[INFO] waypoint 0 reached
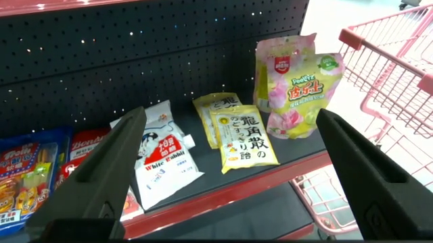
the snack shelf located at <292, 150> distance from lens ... 54 cm
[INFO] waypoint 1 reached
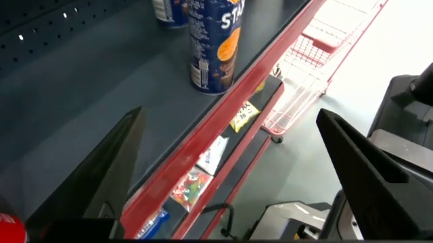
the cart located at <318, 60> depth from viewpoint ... 83 cm
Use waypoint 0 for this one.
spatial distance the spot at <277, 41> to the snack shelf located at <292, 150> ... 26 cm
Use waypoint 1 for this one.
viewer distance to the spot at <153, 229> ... 59 cm
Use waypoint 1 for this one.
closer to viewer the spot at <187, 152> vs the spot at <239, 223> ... The spot at <187, 152>
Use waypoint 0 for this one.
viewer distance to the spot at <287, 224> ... 80 cm
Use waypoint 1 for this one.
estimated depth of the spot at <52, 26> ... 36 cm
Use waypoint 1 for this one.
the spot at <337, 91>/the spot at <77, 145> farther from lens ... The spot at <337, 91>
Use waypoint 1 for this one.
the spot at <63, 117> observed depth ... 31 cm
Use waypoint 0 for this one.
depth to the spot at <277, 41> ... 50 cm
